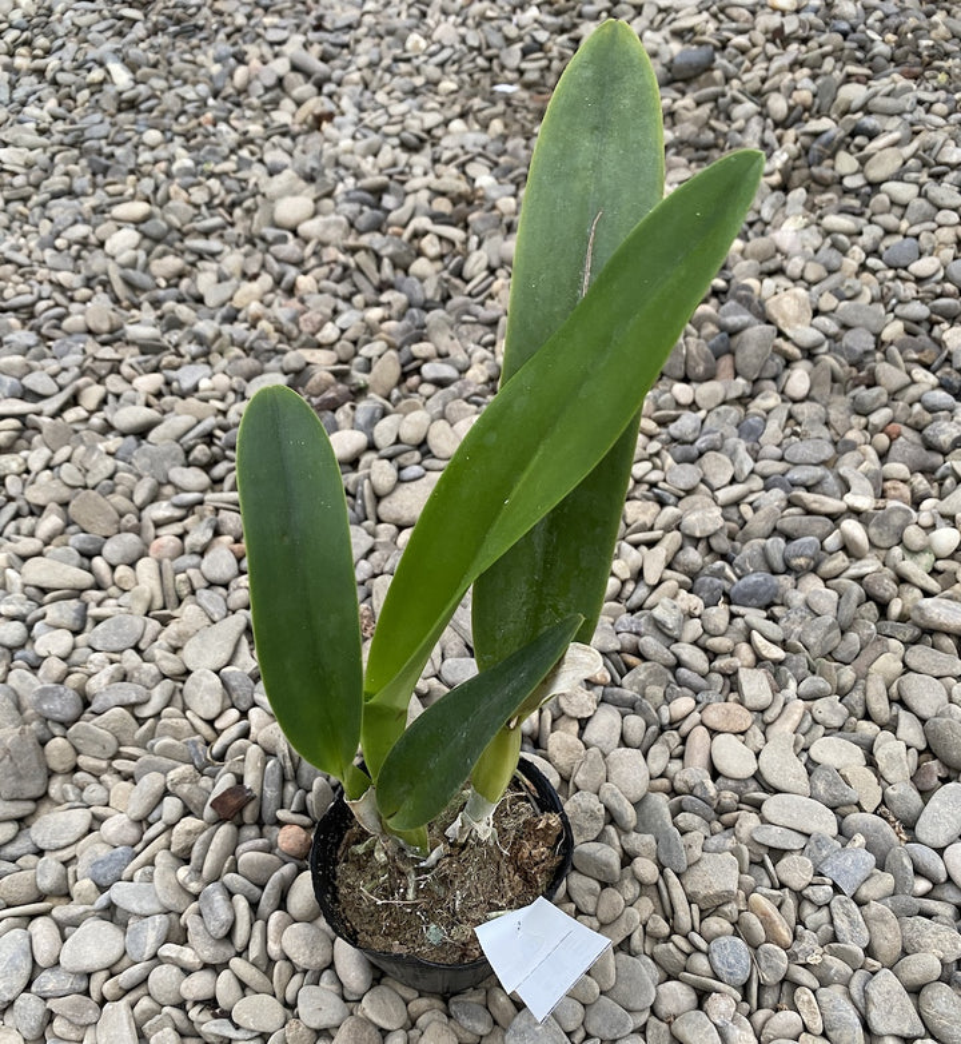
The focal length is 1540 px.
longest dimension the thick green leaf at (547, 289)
roughly 25.3 centimeters
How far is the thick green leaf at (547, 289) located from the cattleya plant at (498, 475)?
roughly 8.4 centimeters
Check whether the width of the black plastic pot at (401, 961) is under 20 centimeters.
yes
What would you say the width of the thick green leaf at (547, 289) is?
roughly 6.8 centimeters
